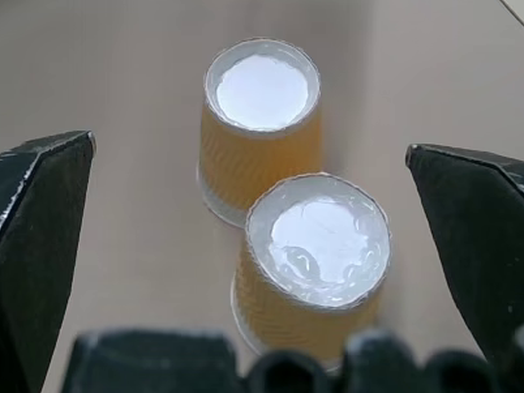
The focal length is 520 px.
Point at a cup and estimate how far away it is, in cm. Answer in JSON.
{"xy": [262, 106], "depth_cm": 22.3}
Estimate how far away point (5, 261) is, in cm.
6.1
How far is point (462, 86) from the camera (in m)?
0.321
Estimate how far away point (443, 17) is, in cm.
35.6
